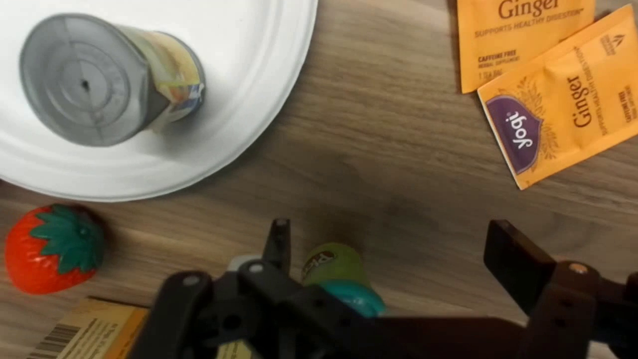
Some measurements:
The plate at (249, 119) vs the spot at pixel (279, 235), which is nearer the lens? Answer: the spot at pixel (279, 235)
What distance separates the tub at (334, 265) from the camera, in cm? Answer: 19.0 cm
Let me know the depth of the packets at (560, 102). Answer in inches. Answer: 7.4 in
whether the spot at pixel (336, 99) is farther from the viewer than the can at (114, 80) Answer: yes
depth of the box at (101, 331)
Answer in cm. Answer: 20.6 cm
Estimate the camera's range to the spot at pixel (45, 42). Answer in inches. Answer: 4.8 in
